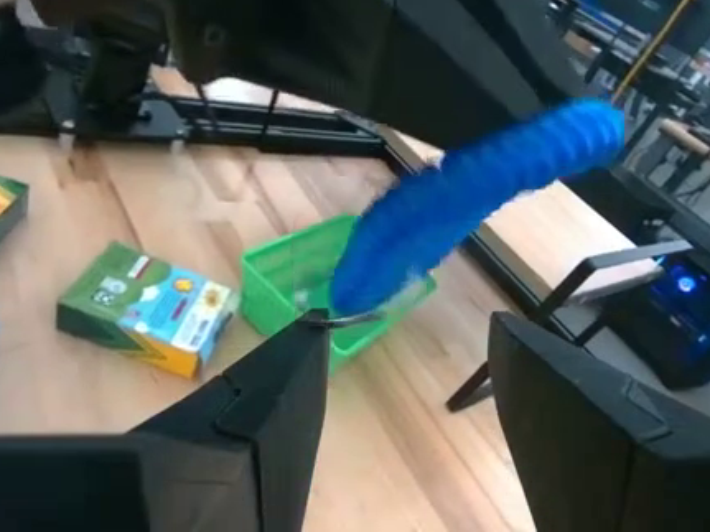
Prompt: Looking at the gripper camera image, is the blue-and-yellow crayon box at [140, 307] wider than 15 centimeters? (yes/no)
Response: no

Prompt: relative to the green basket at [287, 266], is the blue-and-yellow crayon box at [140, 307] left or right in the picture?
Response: left

